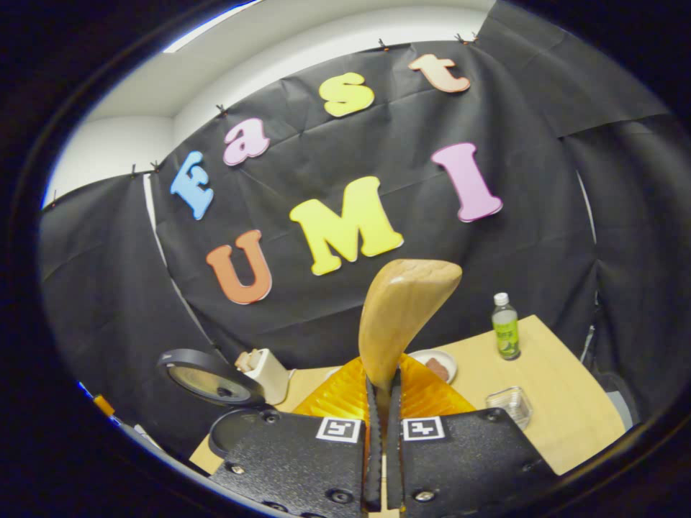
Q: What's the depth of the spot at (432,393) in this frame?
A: Close to 8.4 cm.
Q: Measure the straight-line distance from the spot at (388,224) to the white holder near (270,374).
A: Roughly 71.7 cm in a straight line.
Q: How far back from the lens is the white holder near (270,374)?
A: 66.2 cm.
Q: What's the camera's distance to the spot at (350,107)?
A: Roughly 72.4 cm from the viewpoint.
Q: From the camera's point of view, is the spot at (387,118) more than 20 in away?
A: Yep
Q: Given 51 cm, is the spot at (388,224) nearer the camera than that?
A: Nope
